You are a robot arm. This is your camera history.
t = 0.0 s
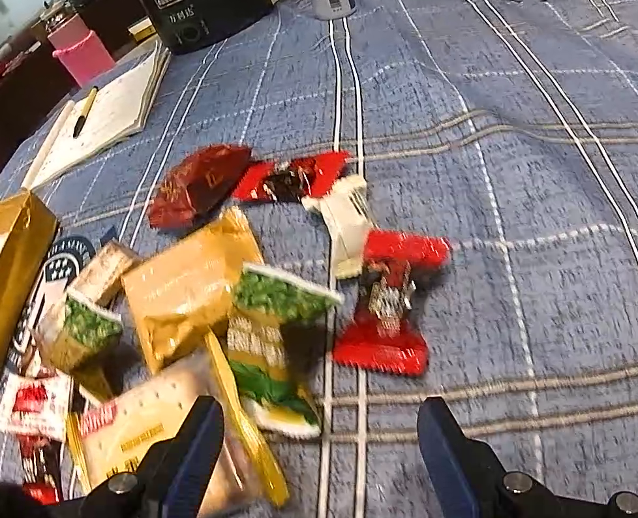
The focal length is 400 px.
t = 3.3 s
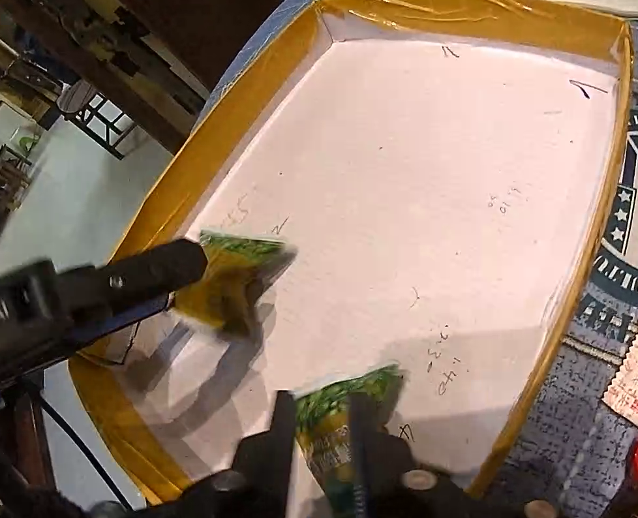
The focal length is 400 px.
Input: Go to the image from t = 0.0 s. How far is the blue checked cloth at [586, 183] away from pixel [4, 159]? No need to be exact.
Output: 155 centimeters
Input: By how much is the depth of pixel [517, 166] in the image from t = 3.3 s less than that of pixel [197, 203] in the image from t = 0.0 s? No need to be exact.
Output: 4 centimeters
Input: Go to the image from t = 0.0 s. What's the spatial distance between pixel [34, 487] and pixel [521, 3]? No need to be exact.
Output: 55 centimeters
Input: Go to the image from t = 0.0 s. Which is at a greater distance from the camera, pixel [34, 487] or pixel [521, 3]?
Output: pixel [521, 3]
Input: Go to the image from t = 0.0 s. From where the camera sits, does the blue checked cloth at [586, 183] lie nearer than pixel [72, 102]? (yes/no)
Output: yes
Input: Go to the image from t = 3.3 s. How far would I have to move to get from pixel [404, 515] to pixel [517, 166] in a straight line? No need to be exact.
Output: 17 centimeters
